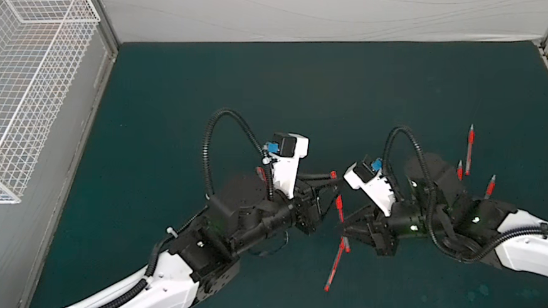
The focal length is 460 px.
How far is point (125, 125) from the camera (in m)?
1.064
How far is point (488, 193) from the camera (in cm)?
95.4
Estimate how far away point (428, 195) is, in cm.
63.8
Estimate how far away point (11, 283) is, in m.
0.840
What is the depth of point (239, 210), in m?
0.583
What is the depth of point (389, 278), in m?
0.850
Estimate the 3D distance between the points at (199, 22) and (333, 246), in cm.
67.5
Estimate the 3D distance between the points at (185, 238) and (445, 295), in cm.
49.8
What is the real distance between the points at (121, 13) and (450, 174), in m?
0.937
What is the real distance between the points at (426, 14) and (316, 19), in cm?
29.1
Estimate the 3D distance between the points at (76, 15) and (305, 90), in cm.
55.5
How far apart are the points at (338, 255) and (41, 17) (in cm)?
69.8
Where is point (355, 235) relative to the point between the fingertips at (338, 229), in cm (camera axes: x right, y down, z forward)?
2.8, 0.4, -1.9
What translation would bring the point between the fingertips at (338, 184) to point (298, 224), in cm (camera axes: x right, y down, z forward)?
-6.4, 4.6, -6.8
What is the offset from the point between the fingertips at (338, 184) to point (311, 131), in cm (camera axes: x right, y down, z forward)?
-4.4, -9.2, -4.7
